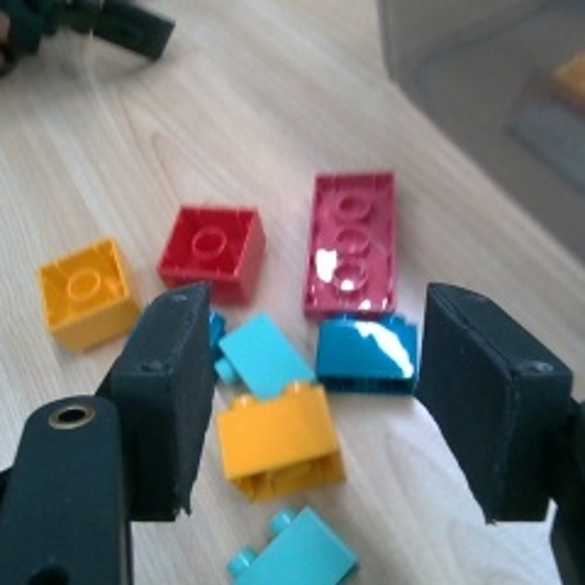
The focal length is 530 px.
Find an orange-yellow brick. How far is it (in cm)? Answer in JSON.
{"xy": [276, 432], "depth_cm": 14.4}
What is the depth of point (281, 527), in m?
0.147
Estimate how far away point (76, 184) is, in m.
0.259
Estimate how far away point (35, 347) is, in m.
0.211
